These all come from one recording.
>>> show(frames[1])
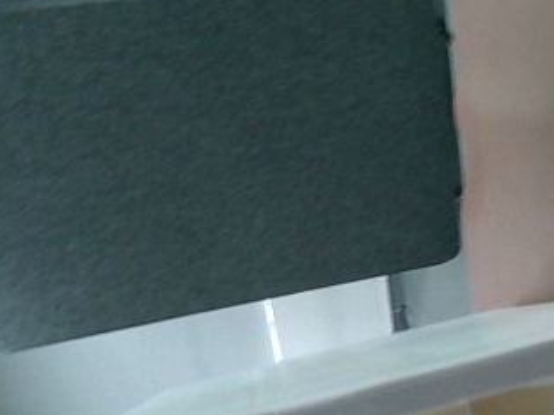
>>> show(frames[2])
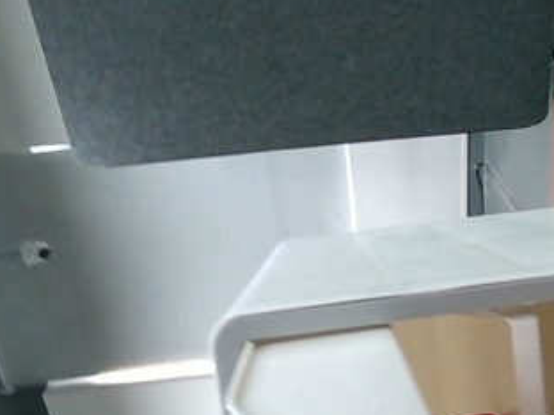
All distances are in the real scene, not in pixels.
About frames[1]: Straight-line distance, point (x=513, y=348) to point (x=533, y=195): 0.308 m.
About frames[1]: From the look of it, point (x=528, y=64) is 0.462 m from the camera.
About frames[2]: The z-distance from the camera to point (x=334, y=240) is 0.549 m.
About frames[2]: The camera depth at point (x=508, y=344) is 0.297 m.
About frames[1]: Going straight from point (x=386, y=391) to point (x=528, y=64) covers 0.339 m.
